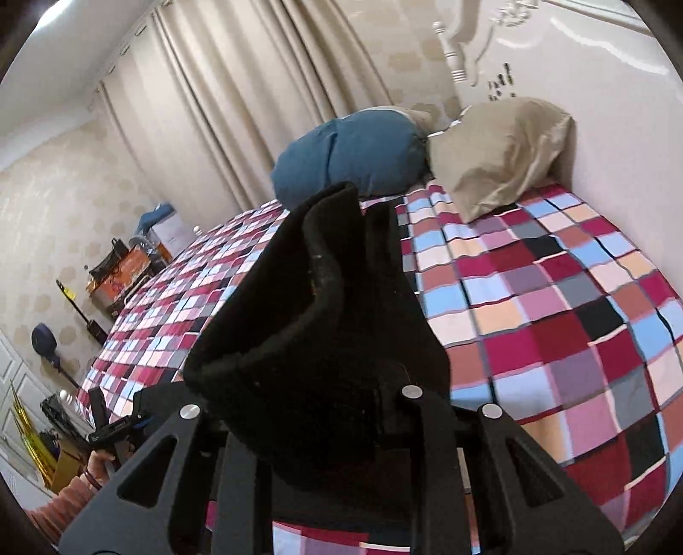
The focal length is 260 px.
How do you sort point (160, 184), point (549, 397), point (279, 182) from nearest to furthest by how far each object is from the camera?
1. point (549, 397)
2. point (279, 182)
3. point (160, 184)

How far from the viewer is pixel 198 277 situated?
954 millimetres

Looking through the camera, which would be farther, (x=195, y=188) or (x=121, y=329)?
(x=195, y=188)

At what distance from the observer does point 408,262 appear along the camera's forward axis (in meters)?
0.50

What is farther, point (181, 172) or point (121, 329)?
point (181, 172)

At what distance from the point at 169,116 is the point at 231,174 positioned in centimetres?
73.9

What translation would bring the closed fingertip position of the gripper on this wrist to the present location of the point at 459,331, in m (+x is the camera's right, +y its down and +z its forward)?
(0.157, 0.037, 0.193)

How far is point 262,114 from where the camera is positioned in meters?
1.42

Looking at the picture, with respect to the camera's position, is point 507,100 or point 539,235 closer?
point 539,235

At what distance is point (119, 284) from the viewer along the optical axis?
1526mm

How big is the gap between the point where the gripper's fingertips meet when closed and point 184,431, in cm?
8.8

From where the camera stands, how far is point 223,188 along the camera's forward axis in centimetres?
168.5

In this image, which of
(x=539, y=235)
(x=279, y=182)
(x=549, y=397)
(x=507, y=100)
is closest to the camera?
(x=549, y=397)

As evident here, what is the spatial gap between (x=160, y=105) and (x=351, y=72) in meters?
1.43

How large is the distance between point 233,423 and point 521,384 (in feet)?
0.95

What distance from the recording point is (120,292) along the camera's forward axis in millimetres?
1520

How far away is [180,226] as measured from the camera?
2.04 m

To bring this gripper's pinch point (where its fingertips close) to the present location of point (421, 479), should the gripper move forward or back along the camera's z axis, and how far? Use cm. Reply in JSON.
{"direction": "back", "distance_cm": 8.5}

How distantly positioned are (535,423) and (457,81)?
1.41m

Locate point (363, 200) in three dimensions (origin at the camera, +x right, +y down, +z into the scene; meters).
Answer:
(0.071, -0.252, 0.845)

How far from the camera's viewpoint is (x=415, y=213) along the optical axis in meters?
0.64

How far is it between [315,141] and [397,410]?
0.91m

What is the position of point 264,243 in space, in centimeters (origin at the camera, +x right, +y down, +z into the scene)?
(-27.8, -11.7, 91.0)

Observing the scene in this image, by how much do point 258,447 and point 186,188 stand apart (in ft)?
7.29

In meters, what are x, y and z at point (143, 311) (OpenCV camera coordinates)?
(-0.925, 0.165, 0.962)

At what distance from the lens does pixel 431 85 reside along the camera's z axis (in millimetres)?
1130

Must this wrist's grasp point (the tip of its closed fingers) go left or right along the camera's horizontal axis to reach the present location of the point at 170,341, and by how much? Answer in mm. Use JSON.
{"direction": "left", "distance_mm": 503}
